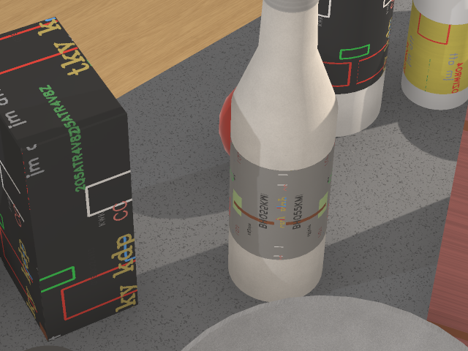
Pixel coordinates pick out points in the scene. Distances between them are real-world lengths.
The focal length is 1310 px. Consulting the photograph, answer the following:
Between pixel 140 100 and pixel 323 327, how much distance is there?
27.7 cm

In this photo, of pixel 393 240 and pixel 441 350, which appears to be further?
pixel 393 240

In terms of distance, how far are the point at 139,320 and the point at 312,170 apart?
15.1cm

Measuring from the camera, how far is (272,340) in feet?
2.388

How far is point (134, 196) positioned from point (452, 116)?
23.7cm

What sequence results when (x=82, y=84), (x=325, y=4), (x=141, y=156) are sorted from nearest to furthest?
1. (x=82, y=84)
2. (x=325, y=4)
3. (x=141, y=156)

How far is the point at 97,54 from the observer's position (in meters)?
2.184

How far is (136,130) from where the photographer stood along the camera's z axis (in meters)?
0.917

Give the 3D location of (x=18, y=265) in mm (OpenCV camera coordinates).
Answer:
(-129, 54, 784)

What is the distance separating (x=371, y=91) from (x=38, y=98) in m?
0.283

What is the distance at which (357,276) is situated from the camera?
0.826 m

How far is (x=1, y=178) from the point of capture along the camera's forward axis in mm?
742

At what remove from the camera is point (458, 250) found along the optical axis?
701 millimetres

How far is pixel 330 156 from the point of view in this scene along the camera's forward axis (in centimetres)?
74.3

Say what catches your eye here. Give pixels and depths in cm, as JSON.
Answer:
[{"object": "box", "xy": [63, 183], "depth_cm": 70.3}]

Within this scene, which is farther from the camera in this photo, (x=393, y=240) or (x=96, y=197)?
(x=393, y=240)

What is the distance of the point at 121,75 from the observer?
214.7 cm

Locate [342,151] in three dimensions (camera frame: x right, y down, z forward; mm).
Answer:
(75, -17, 906)
